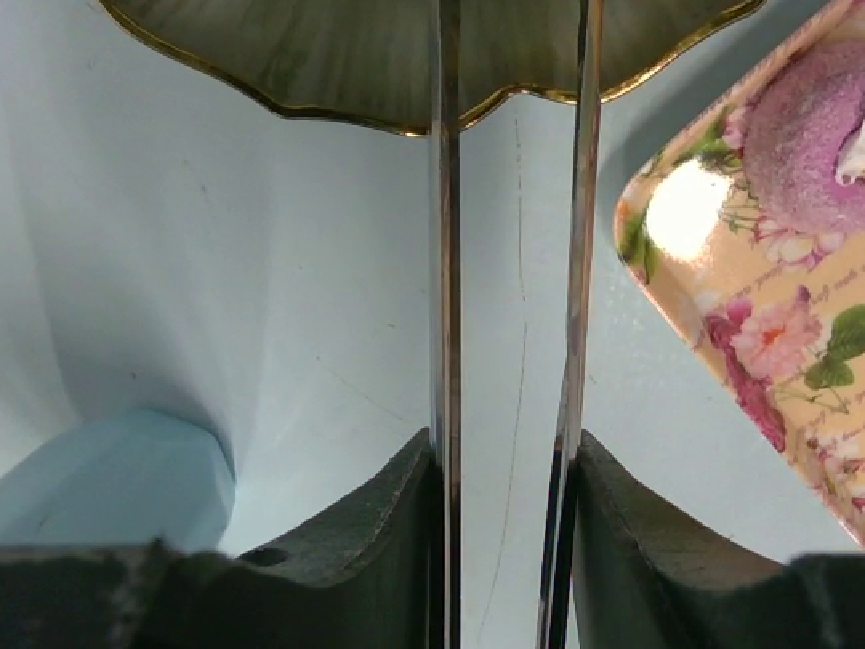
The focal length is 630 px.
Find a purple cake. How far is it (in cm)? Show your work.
Pixel: (814, 104)
Opposite edges: (809, 230), (862, 42)
Size in the image = √((862 - 809)² + (230 - 42)²) = 195 px
Actual size ≈ 5.5 cm
Depth = focal length × actual size / size in the image = 630 × 5.5 / 195 = 17.8 cm
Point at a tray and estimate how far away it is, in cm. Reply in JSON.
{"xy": [846, 327], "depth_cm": 23.1}
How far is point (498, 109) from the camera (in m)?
0.201
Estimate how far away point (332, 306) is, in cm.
23.4
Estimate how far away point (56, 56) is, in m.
0.196
